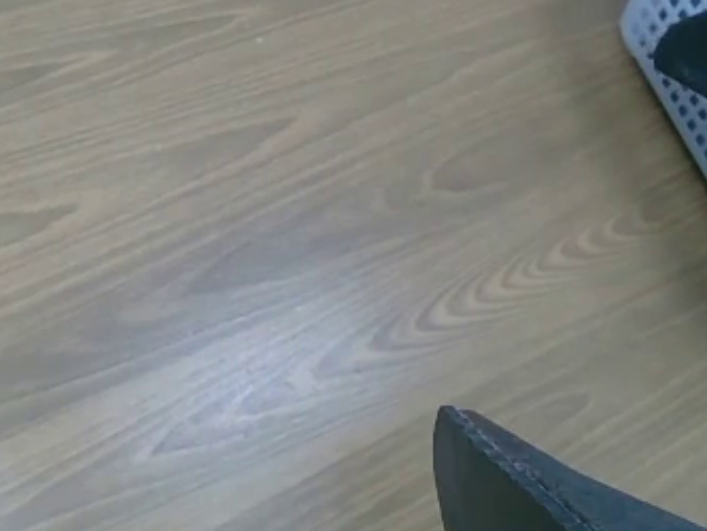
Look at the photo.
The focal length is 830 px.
Prompt: The surface at (238, 75): less than 8in from camera?
Response: Nope

Prompt: Depth reading at the surface at (317, 309)? No need to be exact.
Response: 17in

Prompt: The surface at (49, 143) vs the surface at (691, 391): is the first one nearer the camera?
Response: Yep

Prompt: Measure the surface at (130, 32) to the surface at (559, 181), straight line. No need to be exact.
Response: 10in

Prompt: Find the distance between the surface at (691, 391) and the surface at (317, 309). No need to be exact.
Response: 9in

